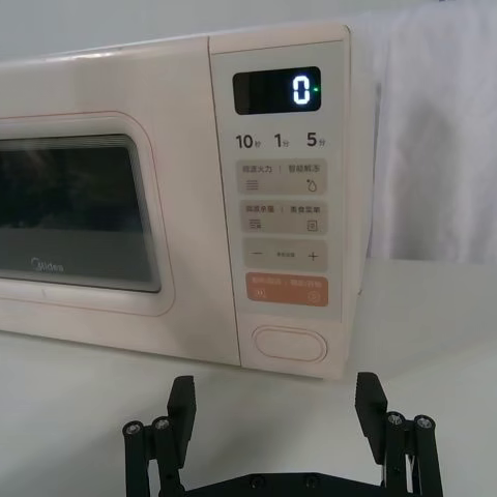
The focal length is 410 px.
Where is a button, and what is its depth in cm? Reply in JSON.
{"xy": [289, 343], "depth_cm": 30.5}
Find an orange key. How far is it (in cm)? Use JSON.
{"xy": [287, 291], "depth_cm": 28.8}
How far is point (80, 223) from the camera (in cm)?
32.9
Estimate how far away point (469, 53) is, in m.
0.492
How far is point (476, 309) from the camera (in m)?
0.409
